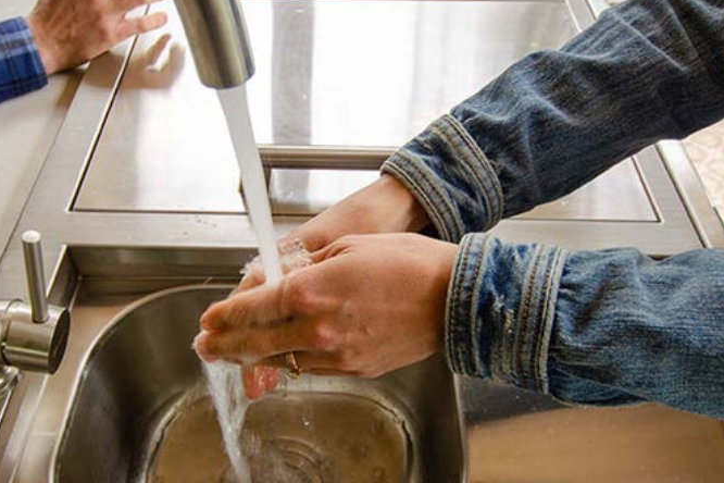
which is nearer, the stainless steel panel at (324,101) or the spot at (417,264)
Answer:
the spot at (417,264)
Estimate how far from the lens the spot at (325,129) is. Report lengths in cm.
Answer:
80.4 centimeters
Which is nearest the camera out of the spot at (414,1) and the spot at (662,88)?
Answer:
the spot at (662,88)
